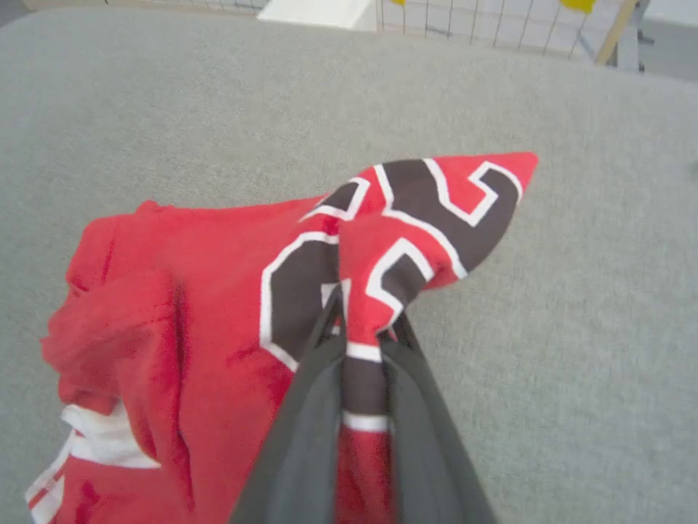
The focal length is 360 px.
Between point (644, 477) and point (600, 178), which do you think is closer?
point (644, 477)

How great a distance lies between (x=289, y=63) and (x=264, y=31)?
0.225ft

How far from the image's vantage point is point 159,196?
0.240 metres

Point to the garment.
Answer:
[190, 320]

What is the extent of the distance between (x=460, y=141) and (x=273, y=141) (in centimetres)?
13.1

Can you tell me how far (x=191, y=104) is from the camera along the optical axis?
0.935 ft

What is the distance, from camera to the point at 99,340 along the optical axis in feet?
0.418

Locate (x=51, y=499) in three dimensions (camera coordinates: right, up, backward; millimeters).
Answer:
(-133, -106, -154)

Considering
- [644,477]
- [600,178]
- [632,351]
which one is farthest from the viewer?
[600,178]

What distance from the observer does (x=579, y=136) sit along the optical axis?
0.802ft

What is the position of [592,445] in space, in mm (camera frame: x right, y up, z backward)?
(109, -82, -157)

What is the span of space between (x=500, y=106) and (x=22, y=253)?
13.62 inches

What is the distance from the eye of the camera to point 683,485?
0.147m

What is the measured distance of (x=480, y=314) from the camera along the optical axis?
0.186m

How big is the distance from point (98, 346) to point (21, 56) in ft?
1.398

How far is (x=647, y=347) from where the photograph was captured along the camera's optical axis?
0.173 m

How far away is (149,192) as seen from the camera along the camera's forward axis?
0.242 metres
